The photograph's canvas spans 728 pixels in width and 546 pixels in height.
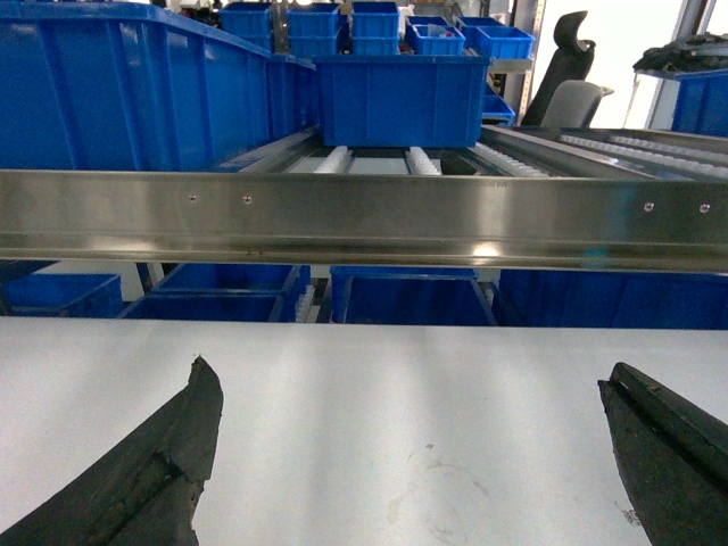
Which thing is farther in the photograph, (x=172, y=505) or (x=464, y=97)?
(x=464, y=97)

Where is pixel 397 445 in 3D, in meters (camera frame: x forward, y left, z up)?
(0.403, -0.020, -0.142)

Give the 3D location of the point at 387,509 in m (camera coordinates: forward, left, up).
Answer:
(0.349, -0.009, -0.171)

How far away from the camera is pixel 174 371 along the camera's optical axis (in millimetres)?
486

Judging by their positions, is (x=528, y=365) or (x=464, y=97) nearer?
(x=528, y=365)

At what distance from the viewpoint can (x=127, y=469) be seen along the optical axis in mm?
74

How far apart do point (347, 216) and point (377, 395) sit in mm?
186

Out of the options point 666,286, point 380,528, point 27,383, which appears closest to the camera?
point 380,528

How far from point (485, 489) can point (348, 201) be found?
0.297 metres

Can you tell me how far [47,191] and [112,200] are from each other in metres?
0.063

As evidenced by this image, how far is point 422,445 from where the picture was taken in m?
0.403

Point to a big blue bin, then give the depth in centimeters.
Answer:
(137,102), 45.0 centimeters

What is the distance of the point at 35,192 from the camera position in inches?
18.14

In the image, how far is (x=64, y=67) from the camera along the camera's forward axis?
1.427 feet

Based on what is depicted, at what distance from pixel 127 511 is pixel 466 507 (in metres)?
0.328

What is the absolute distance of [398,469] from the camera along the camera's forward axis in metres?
0.381

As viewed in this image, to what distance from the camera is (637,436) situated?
86 mm

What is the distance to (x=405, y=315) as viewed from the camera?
1.243m

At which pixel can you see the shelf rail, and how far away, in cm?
(364,216), 48.6 cm
